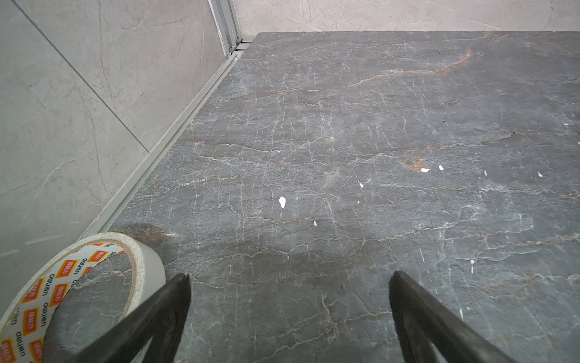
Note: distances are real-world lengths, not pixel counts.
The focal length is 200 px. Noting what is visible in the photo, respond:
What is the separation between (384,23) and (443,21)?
0.295 feet

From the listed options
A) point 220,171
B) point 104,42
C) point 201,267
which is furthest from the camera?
point 104,42

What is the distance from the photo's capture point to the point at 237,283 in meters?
0.145

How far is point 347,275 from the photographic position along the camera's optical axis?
14.0 centimetres

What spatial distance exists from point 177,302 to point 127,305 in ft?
0.238

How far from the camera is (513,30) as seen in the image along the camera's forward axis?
31.5 centimetres

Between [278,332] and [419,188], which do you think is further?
[419,188]

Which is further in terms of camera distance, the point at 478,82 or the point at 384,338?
the point at 478,82

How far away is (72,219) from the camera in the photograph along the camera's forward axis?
22.7 centimetres

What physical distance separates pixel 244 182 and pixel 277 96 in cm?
13.4

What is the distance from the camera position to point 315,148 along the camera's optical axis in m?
0.212

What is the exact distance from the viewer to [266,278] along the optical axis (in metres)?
0.145

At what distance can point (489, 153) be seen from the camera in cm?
18.5

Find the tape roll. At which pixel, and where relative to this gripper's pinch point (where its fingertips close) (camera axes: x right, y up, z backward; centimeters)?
(78, 283), offset (-15.8, -2.8, -5.9)

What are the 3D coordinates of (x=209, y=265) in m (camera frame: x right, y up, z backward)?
(-0.061, -0.066, -0.154)

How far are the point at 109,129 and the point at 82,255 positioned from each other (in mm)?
164

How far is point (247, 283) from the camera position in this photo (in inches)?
5.67

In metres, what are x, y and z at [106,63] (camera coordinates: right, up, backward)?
(-0.217, 0.120, -0.240)
